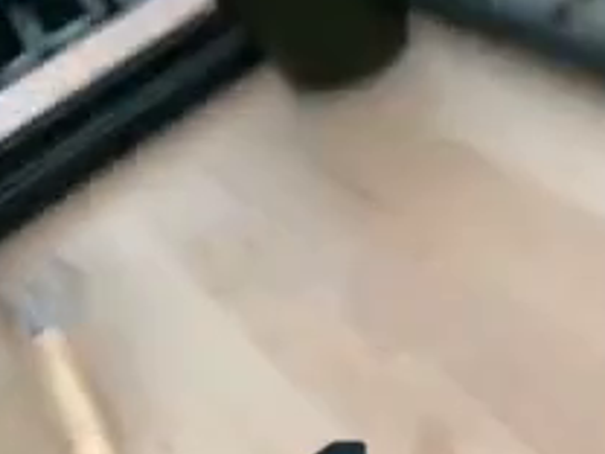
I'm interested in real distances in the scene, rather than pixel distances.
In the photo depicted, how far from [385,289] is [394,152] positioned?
9.9 centimetres

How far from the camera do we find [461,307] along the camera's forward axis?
15.23 inches

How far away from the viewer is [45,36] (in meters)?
2.253

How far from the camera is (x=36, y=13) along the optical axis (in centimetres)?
224.6

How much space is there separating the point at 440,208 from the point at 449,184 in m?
0.016

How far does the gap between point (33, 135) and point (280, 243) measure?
224 millimetres

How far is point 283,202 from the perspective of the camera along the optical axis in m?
0.493

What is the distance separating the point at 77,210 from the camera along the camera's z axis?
22.42 inches

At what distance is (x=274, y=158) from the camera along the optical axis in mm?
526

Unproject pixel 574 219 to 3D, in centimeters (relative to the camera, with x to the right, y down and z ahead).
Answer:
(11.8, -0.3, 39.8)

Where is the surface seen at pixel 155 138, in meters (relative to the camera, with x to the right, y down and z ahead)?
(-0.087, -0.052, 0.597)

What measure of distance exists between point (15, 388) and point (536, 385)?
0.845ft

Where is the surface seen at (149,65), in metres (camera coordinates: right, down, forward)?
(-0.094, -0.101, 0.630)

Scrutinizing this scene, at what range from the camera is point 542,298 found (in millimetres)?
373

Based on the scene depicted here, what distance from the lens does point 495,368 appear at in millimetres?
355

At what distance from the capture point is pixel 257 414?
1.276 feet

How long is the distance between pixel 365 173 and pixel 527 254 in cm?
11.6

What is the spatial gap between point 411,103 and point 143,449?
0.234 meters
